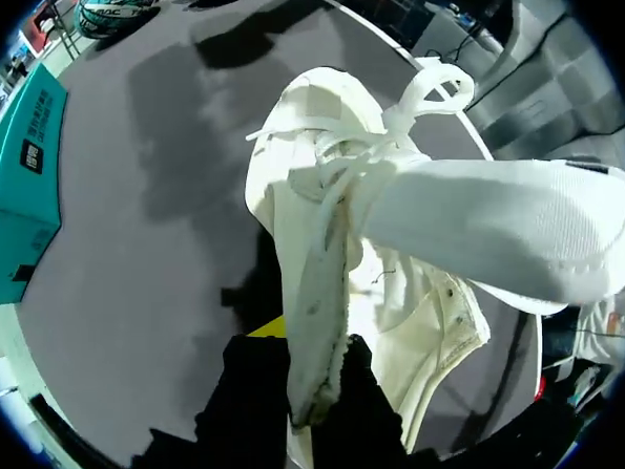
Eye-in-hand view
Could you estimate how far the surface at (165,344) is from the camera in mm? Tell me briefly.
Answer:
About 173mm from the camera.
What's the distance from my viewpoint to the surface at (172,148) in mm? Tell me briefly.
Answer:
Roughly 199mm.
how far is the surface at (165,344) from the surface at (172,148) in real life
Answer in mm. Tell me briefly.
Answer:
~213mm
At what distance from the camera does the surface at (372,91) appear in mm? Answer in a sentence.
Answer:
That's 247mm.
